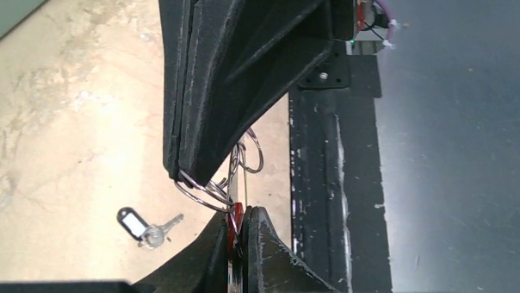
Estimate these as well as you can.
Which way, leftward or rightward in the camera's view, must the black-tagged key located at 138,224 be slid to knock into the red key located at 237,217? Answer: Rightward
To set a cup at the far right of the pair in the image, next to which object should it go, the red key located at 237,217 or the black-tagged key located at 138,224? Answer: The red key
Would a stick that only spans the distance from the camera to the black-tagged key located at 138,224 be long enough to touch the red key located at 237,217 from the camera? Answer: Yes
With equal real widths, which would appear narrower in the image: the red key located at 237,217 or the black-tagged key located at 138,224? Answer: The black-tagged key
